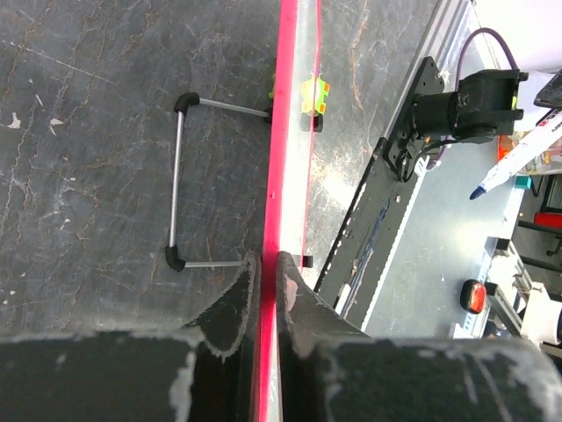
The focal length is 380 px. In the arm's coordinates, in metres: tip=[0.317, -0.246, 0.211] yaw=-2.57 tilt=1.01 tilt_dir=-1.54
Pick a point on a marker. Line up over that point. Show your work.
Marker: at (561, 119)
Where the gripper would land: (112, 222)
Error right in the picture ≈ 0.113 m
Error up in the picture ≈ 0.058 m
Picture right, in the arm's axes = (cos(yaw), sin(yaw)) = (cos(-2.57), sin(-2.57)) = (-0.841, -0.541)
Picture up, in the arm's axes = (-sin(yaw), cos(yaw)) = (0.541, -0.841)
Move = error right × picture right + error up × picture up = 0.113 × (-0.841, -0.541) + 0.058 × (0.541, -0.841) = (-0.064, -0.110) m
Target = tip + move = (0.317, -0.246) + (-0.064, -0.110) = (0.253, -0.356) m
Distance to move = √((-0.064)² + (-0.110)²) = 0.127 m
Lined up before moving (within 0.02 m)? 0.127 ≥ 0.02, so no
